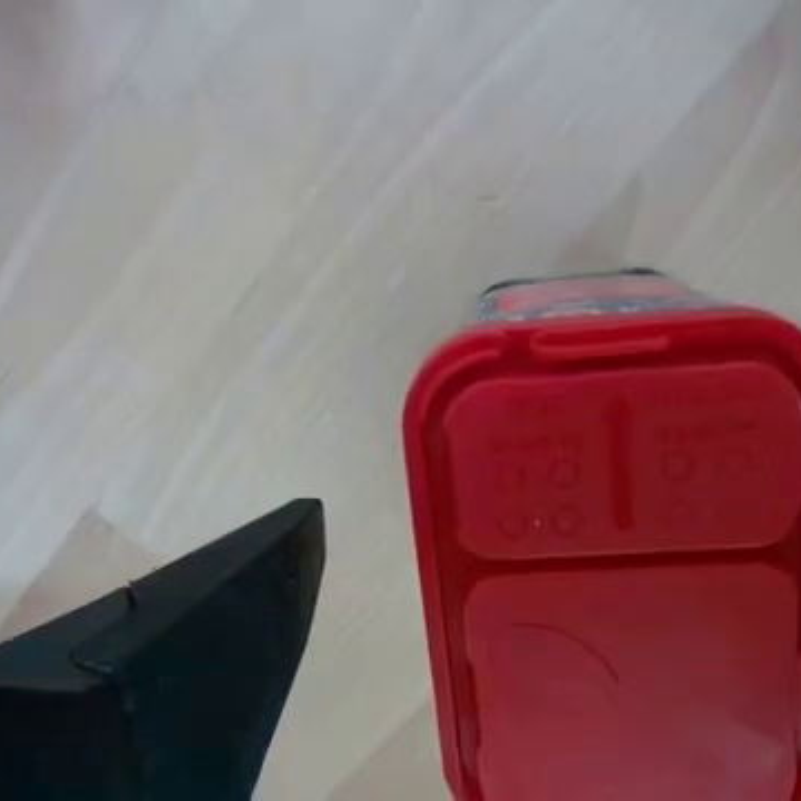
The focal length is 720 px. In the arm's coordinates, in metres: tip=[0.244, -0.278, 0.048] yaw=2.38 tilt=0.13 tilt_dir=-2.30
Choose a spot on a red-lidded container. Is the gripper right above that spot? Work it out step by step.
Red-lidded container: at (621, 566)
Spot straight below the gripper: (549, 532)
Gap right in the image ≈ 0.007 m
Gap up in the image ≈ 0.008 m (as if seen from straight overhead; perspective puts the point's pixel below the landing spot)
Image right, in the arm's axes = (cos(yaw), sin(yaw)) = (cos(2.38), sin(2.38)) = (-0.724, 0.690)
Image up, in the arm's axes = (-sin(yaw), cos(yaw)) = (-0.690, -0.724)
Move = gap right × image right + gap up × image up = 0.007 × (-0.724, 0.690) + 0.008 × (-0.690, -0.724) = (-0.011, -0.001) m
Target = tip + move = (0.244, -0.278) + (-0.011, -0.001) = (0.233, -0.279) m
Length of the move = √((-0.011)² + (-0.001)²) = 0.011 m
Lined up (within 0.02 m)? 0.011 < 0.02, so yes
